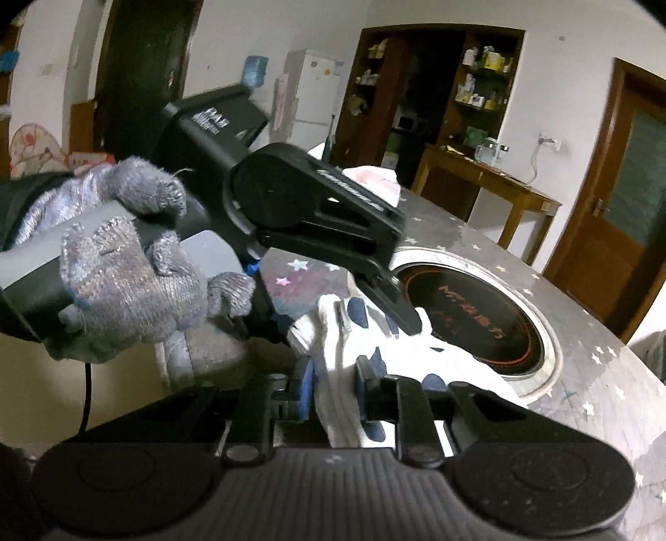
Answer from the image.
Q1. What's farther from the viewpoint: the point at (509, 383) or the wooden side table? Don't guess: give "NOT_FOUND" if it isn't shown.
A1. wooden side table

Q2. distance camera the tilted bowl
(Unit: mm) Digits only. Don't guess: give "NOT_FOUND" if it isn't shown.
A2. NOT_FOUND

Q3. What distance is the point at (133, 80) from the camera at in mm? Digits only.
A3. 2136

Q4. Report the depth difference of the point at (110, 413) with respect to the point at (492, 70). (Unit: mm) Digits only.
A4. -1631

